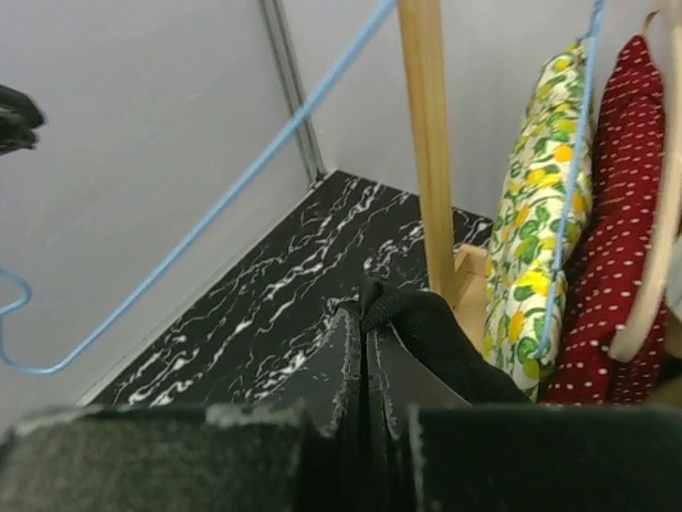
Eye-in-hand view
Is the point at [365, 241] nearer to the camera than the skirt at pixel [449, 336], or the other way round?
Looks like the skirt at pixel [449, 336].
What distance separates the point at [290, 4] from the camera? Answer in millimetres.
That's 836 mm.
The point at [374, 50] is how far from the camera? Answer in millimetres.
The camera is 793 mm from the point at [374, 50].
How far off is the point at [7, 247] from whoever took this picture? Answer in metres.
It's 0.675 m away.
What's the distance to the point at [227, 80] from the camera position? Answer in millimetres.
It's 850 mm away.
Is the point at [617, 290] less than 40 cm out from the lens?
Yes
